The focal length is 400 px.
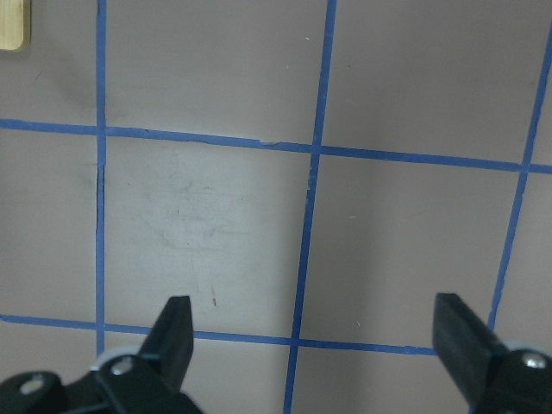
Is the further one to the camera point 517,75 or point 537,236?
point 537,236

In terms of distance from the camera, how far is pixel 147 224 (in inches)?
18.37

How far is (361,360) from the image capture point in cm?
50.4

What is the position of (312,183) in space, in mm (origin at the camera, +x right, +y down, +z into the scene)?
(34, -25, 459)

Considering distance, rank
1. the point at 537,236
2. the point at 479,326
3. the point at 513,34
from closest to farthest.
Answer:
the point at 479,326
the point at 513,34
the point at 537,236

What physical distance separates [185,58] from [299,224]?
0.727 feet

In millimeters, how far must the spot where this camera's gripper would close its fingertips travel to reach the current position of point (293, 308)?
341

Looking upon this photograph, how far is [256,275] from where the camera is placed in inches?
18.91

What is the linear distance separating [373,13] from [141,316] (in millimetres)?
435

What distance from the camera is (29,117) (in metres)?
0.441

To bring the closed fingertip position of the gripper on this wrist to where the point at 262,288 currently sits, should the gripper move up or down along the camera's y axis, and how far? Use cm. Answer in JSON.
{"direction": "down", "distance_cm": 6.1}

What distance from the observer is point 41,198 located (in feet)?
1.508

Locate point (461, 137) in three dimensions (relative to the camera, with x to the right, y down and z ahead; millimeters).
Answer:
(200, -76, 450)

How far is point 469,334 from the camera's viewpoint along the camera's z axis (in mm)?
116

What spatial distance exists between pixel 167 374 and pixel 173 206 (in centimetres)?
36.5

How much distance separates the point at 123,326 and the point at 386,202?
13.76 inches

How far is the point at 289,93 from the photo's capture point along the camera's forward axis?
0.439 metres

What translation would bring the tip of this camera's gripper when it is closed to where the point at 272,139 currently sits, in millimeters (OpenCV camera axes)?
(-24, -112, 289)

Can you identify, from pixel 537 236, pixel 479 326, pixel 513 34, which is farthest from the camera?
pixel 537 236

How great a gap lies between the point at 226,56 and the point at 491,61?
0.935ft

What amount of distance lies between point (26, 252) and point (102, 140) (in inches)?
6.48

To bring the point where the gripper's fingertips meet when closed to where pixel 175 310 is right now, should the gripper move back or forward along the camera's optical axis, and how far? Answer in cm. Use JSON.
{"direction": "back", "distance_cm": 2.8}

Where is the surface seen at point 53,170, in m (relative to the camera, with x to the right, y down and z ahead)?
(-0.258, -0.040, 0.453)

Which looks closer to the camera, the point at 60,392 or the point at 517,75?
the point at 60,392

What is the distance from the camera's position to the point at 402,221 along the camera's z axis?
0.469 metres

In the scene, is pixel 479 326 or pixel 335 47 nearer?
pixel 479 326

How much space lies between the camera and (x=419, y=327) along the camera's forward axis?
49.6 centimetres
